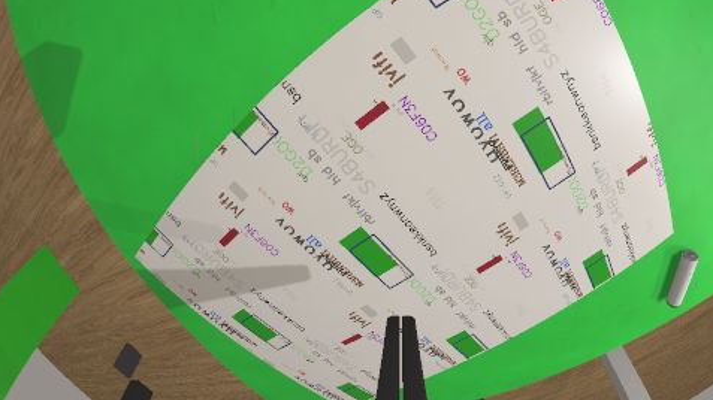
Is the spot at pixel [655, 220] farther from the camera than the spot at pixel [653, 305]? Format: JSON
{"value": false}
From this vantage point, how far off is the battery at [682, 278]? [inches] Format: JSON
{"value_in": 6.0}
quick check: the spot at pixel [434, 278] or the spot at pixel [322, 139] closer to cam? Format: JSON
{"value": "spot at pixel [322, 139]"}
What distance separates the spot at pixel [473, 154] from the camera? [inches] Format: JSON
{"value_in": 5.6}
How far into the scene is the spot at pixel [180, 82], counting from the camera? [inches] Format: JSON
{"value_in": 5.4}
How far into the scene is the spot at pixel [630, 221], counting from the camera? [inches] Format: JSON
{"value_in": 5.8}
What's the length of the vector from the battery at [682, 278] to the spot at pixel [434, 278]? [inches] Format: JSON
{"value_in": 7.6}
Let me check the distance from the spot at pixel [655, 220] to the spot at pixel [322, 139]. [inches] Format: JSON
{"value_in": 7.9}
